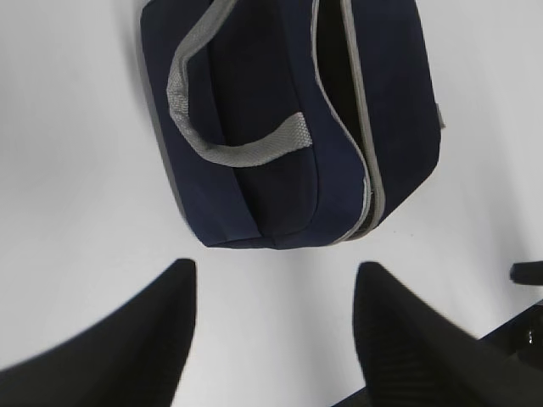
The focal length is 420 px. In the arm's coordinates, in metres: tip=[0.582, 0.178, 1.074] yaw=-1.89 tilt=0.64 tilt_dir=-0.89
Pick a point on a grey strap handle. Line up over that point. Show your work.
Grey strap handle: pixel (222, 147)
Where the gripper would land: (152, 266)
Error right in the picture ≈ 0.025 m
Error up in the picture ≈ 0.087 m
Picture right, in the arm's axes = (cos(yaw), sin(yaw)) = (cos(-1.89), sin(-1.89)) = (-0.314, -0.949)
Picture up, in the arm's axes = (-sin(yaw), cos(yaw)) = (0.949, -0.314)
Move = error right × picture right + error up × picture up = 0.025 × (-0.314, -0.949) + 0.087 × (0.949, -0.314) = (0.075, -0.051) m
Target = tip + move = (0.582, 0.178) + (0.075, -0.051) = (0.657, 0.127) m
Length of the move = √(0.075² + (-0.051)²) = 0.091 m
Lined up before the move (within 0.02 m)? 0.091 ≥ 0.02, so no
